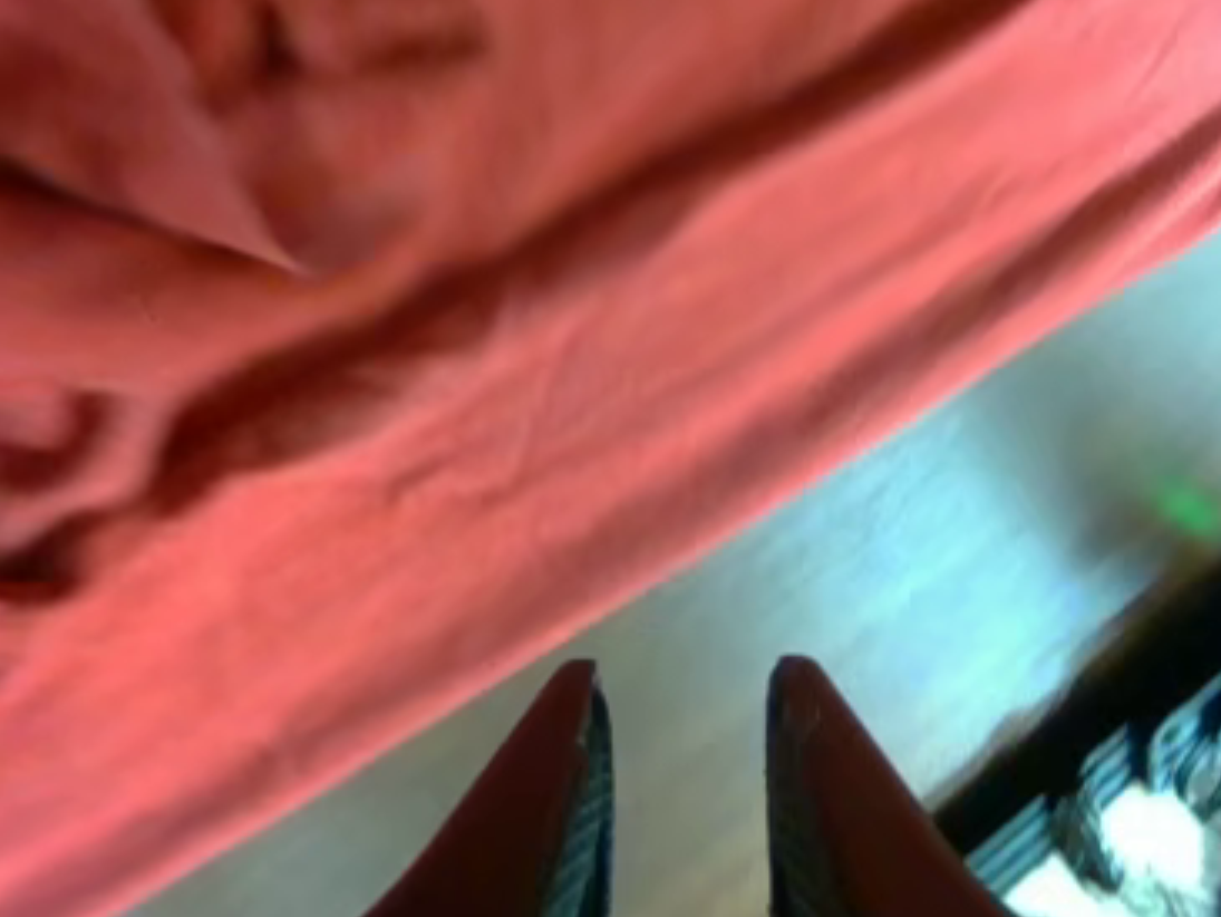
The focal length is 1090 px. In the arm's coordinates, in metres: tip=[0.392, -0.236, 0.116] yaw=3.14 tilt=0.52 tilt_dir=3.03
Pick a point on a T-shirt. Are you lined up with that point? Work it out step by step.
T-shirt: at (296, 229)
Spot straight below the gripper: (342, 217)
Gap right in the picture ≈ -0.008 m
Gap up in the picture ≈ -0.001 m
Picture right, in the arm's axes = (cos(yaw), sin(yaw)) = (cos(3.14), sin(3.14)) = (-1.000, 0.002)
Picture up, in the arm's axes = (-sin(yaw), cos(yaw)) = (-0.002, -1.000)
Move = gap right × picture right + gap up × picture up = -0.008 × (-1.000, 0.002) + (-0.001) × (-0.002, -1.000) = (0.008, 0.001) m
New position = tip + move = (0.392, -0.236) + (0.008, 0.001) = (0.400, -0.235) m
Length of the move = √(0.008² + 0.001²) = 0.008 m
Lined up (within 0.02 m)? 0.008 < 0.02, so yes
